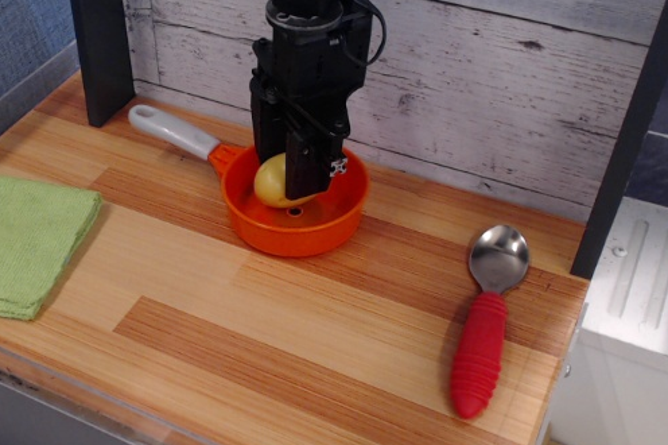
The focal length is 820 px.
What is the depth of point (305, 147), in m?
0.445
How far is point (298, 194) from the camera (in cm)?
47.5
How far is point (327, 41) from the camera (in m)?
0.428
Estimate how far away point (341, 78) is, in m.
0.449
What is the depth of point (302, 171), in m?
0.457
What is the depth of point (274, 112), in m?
0.490
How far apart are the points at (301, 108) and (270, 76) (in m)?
0.036
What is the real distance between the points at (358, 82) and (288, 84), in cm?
4.2
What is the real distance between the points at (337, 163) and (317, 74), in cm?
4.9
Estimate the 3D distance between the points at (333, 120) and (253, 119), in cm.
8.0
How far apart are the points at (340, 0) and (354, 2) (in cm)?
0.8
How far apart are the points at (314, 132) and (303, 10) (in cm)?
6.5
